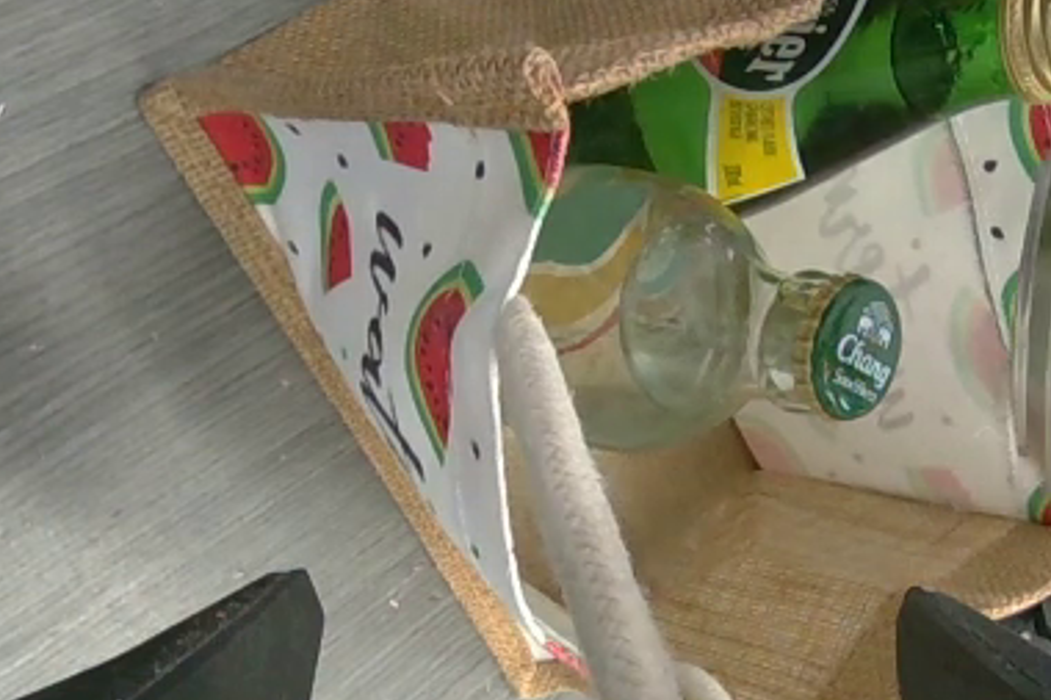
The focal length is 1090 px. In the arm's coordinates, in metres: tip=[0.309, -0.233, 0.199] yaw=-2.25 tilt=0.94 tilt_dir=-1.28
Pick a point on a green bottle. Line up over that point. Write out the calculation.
Green bottle: at (842, 56)
Spot straight below the gripper: (602, 599)
Offset right in the picture ~ 0.097 m
Offset up in the picture ~ 0.094 m
Picture right, in the arm's axes = (cos(yaw), sin(yaw)) = (cos(-2.25), sin(-2.25)) = (-0.628, -0.778)
Picture up, in the arm's axes = (-sin(yaw), cos(yaw)) = (0.778, -0.628)
Move = offset right * picture right + offset up * picture up = 0.097 * (-0.628, -0.778) + 0.094 * (0.778, -0.628) = (0.012, -0.134) m
Target = tip + move = (0.309, -0.233) + (0.012, -0.134) = (0.321, -0.367) m
Distance to move = sqrt(0.012**2 + (-0.134)**2) = 0.135 m
Lined up before moving (within 0.02 m)? 0.135 >= 0.02, so no
